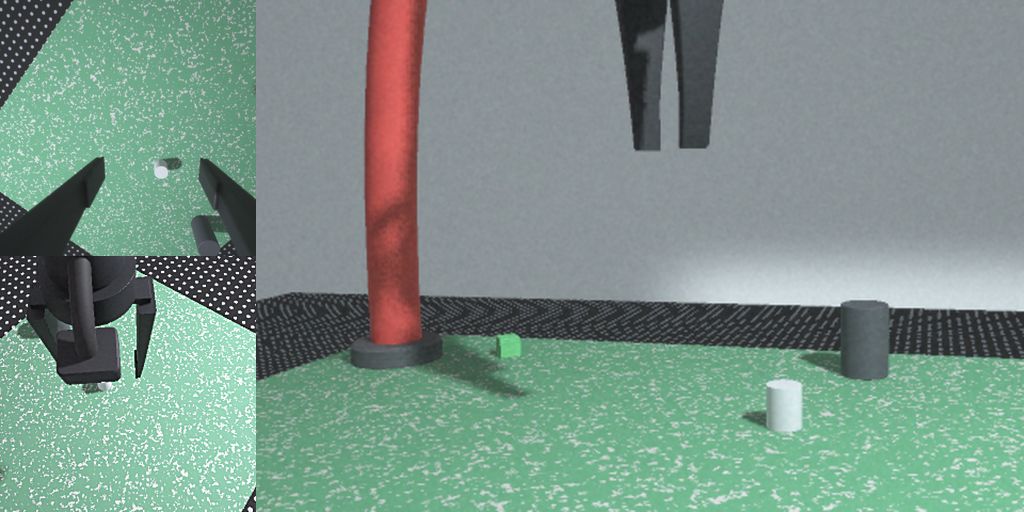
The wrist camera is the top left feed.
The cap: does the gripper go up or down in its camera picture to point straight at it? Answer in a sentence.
Shift down.
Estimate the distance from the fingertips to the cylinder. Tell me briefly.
Roughly 0.271 m.
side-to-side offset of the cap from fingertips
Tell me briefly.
For the cap: 0.016 m right.
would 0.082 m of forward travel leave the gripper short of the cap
yes
